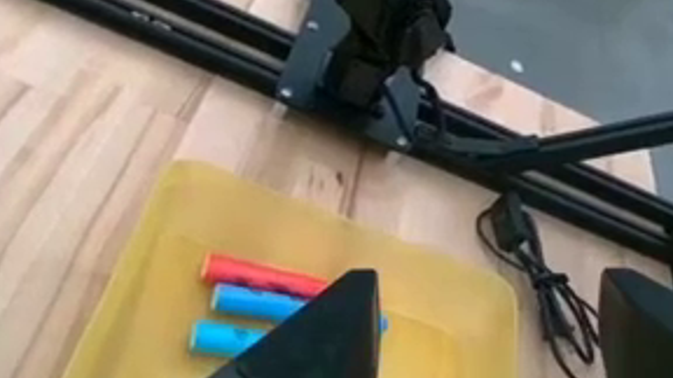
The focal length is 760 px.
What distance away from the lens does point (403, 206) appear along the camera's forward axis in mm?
642

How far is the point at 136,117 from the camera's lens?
596 millimetres

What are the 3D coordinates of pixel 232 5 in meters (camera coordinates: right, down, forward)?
(-0.092, -0.166, 0.698)

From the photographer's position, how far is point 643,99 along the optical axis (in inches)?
107.61

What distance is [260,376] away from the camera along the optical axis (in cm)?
7.3

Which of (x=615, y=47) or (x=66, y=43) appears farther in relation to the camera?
(x=615, y=47)

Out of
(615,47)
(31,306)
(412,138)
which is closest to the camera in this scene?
(31,306)

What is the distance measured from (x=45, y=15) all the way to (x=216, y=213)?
0.755ft

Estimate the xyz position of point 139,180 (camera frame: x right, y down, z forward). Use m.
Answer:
(-0.139, -0.006, 0.560)

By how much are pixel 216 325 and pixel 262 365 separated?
0.423 m

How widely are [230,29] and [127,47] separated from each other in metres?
0.092

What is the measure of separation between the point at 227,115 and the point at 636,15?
118.15 inches

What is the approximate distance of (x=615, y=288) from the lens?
0.096 m

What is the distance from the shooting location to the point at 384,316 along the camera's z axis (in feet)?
1.829

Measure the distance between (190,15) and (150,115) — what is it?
0.123m

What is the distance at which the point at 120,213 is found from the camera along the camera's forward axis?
53.7 cm

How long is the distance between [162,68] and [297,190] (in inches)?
6.01

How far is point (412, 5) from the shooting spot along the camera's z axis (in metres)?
0.575

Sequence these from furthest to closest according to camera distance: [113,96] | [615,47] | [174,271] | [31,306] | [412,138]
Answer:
1. [615,47]
2. [412,138]
3. [113,96]
4. [174,271]
5. [31,306]

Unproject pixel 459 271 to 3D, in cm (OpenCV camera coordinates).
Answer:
(9.1, 6.1, 55.0)

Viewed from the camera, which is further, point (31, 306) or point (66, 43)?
point (66, 43)

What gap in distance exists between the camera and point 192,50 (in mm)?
651

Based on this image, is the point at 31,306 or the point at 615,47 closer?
the point at 31,306
